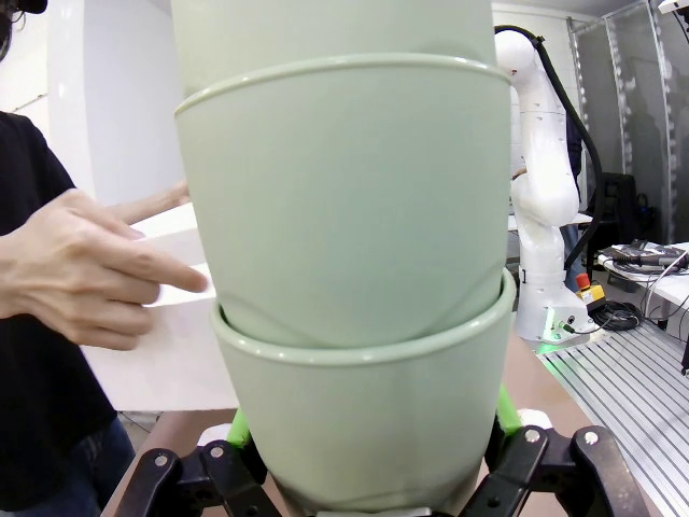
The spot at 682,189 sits 2.351 meters from the camera.
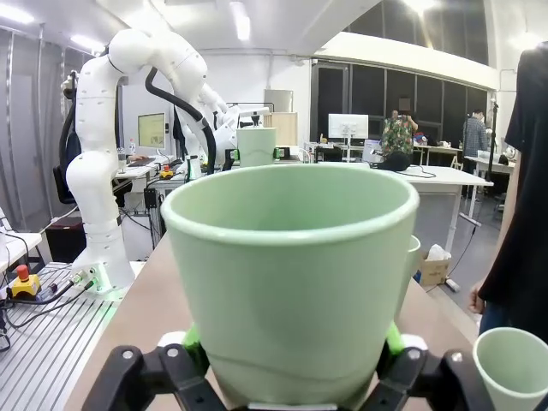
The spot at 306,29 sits 3.786 meters from the camera.
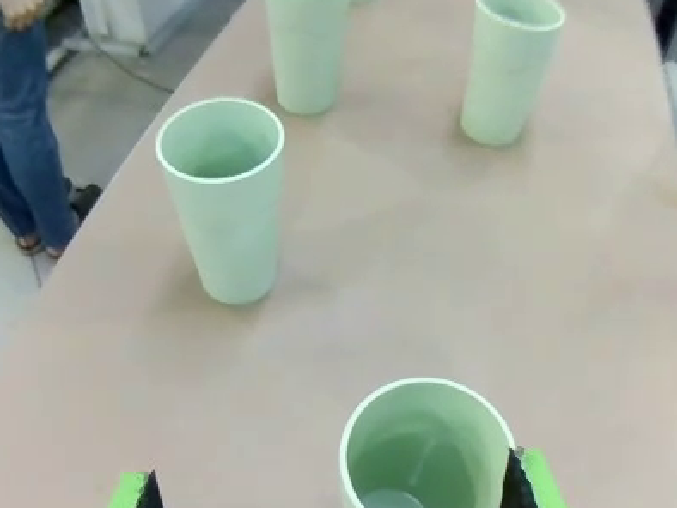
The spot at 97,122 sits 2.045 meters from the camera.
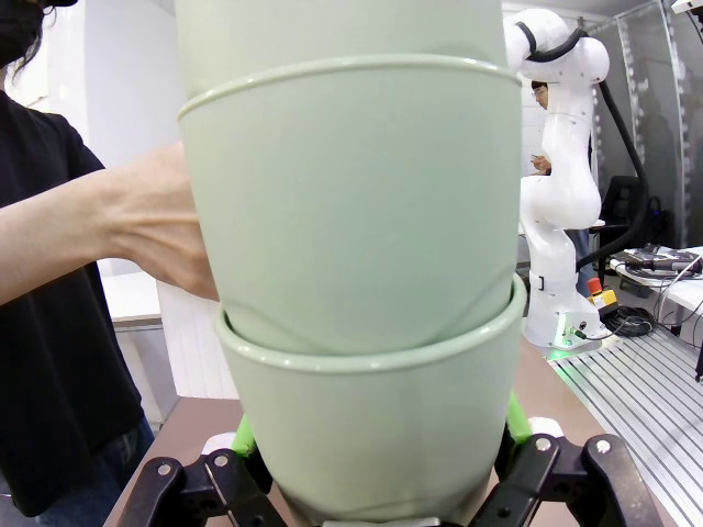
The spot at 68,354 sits 0.461 meters from the camera.
